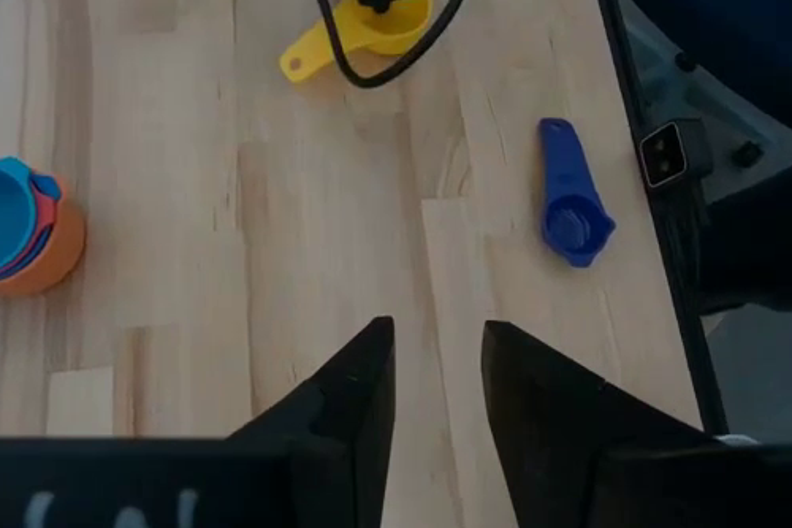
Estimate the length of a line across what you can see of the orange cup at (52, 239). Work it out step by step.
Actual span: about 7.1 cm
Opposite edges: (14, 295), (76, 205)
Apparent span = sqrt((76 - 14)^2 + (295 - 205)^2) = 109 px
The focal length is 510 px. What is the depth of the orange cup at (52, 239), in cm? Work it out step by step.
Distance from the camera = focal length * actual span / apparent span = 510 * 7.1 / 109 = 33.2 cm
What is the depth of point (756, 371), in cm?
131.0
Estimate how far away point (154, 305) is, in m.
0.369
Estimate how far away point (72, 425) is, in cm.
34.3
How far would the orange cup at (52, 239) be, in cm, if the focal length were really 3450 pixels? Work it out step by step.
Distance from the camera = focal length * actual span / apparent span = 3450 * 7.1 / 109 = 224.7 cm
